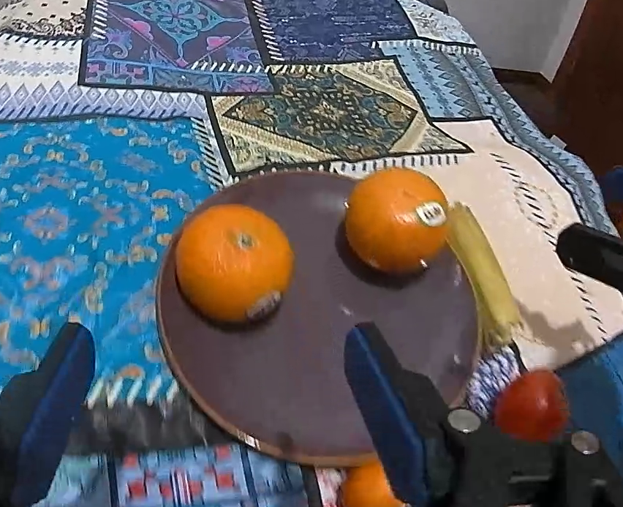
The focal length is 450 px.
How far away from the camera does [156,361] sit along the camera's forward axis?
224 mm

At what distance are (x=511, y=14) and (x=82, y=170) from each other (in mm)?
2005

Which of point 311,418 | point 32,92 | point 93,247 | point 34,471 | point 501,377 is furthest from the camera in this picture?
point 32,92

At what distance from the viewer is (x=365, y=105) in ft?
1.523

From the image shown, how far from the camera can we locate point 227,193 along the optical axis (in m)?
0.284

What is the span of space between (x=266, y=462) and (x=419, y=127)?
373mm

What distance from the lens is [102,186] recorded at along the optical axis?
29.5cm

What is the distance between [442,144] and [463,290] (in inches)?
7.56

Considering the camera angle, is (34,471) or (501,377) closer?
(34,471)

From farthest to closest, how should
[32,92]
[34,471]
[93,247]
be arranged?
[32,92] → [93,247] → [34,471]

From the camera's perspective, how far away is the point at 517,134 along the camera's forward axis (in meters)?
0.509

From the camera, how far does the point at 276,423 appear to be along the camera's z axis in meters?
0.215

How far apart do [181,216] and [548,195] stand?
0.349 metres

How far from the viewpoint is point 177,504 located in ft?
0.608

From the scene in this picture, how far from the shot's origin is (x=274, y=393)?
9.05 inches

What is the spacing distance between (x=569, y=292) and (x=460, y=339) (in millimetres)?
149

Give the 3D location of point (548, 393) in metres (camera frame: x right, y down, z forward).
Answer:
(0.143, 0.083, 0.230)

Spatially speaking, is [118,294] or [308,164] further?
[308,164]

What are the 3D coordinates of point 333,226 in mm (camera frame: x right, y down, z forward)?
(15, -18, 304)

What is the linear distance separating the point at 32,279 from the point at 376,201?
0.686 ft

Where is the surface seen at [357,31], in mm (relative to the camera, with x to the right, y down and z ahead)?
(70, -281, 529)

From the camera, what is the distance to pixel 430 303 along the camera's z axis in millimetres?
287

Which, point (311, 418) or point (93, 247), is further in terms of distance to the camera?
point (93, 247)
